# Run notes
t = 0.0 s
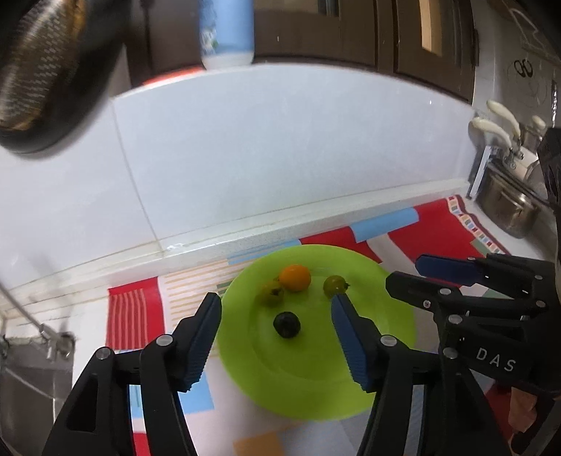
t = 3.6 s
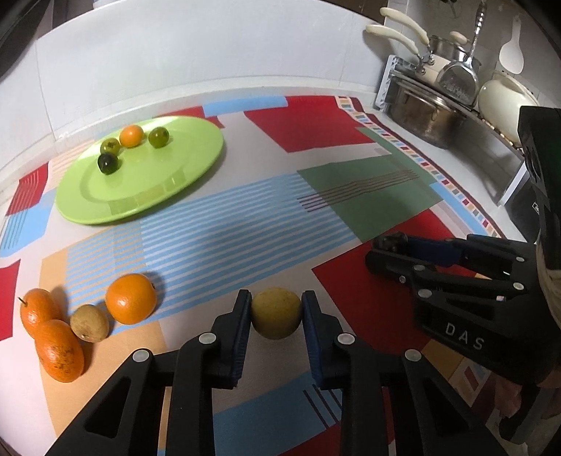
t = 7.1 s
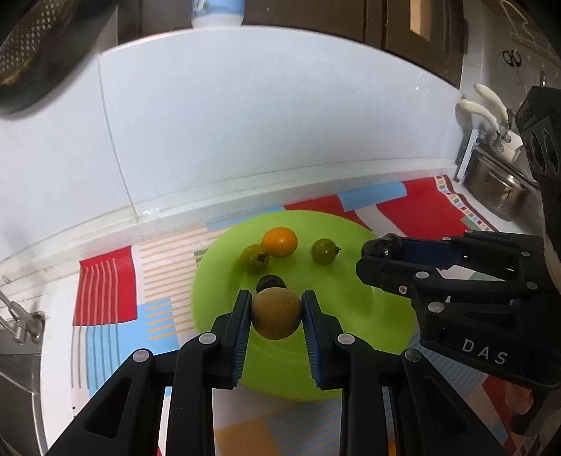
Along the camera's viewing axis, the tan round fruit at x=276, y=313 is 10.0 centimeters out.
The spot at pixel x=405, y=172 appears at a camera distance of 37.4 centimeters.
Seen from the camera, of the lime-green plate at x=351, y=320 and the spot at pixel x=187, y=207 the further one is the spot at pixel x=187, y=207.
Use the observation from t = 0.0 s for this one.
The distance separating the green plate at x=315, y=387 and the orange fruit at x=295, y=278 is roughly 12.4 centimeters.
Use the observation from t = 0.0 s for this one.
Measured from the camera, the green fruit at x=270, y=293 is 23.9 centimeters away.
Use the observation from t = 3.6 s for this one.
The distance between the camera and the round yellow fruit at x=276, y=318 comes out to 9.8 centimeters.
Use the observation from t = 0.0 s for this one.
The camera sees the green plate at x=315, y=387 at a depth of 17.0 centimeters.
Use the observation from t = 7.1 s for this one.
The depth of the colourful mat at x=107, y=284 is 19.8 centimeters.
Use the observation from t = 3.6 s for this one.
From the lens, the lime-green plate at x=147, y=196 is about 17.5 centimeters away.
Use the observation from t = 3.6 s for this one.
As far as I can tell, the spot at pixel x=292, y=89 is 38.1 centimeters from the camera.
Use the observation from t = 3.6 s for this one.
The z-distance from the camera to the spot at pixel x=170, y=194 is 17.2 centimeters.
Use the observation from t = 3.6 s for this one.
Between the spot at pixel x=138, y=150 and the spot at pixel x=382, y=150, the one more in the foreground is the spot at pixel x=138, y=150.
